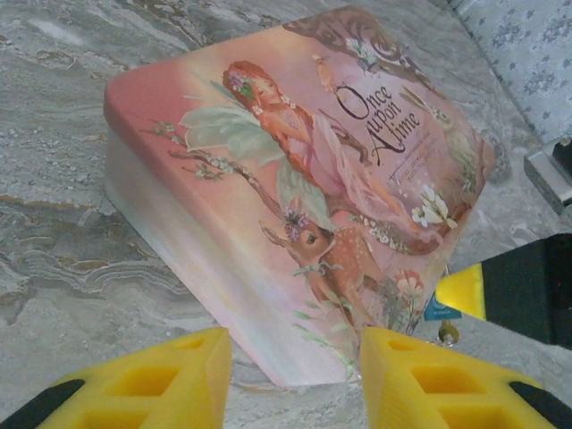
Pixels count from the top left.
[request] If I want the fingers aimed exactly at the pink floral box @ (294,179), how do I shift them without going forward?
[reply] Left by 0.0 centimeters; up by 1.2 centimeters
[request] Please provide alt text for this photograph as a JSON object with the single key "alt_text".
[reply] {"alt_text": "A pink box illustrated with a winged fairy and the words 'Once upon a Time' rests on a grey, marble-patterned surface, with yellow and black gripper parts in the foreground."}
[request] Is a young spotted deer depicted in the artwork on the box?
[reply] Yes, a young spotted deer is depicted in the artwork.
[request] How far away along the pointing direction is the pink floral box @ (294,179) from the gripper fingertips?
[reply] 9.7 centimeters
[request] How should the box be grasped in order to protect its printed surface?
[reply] It should be held gently by its opposite sides, with no hard contact against the printed top.
